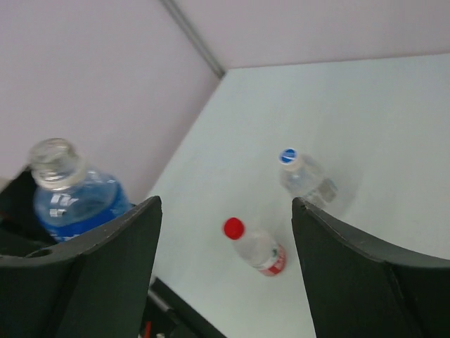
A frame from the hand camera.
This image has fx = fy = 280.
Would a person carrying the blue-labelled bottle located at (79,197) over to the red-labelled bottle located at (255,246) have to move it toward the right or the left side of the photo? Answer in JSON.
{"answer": "right"}
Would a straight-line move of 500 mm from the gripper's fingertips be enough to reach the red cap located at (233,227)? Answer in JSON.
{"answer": true}
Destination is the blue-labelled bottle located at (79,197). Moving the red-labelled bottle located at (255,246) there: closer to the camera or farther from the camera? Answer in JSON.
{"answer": "closer"}
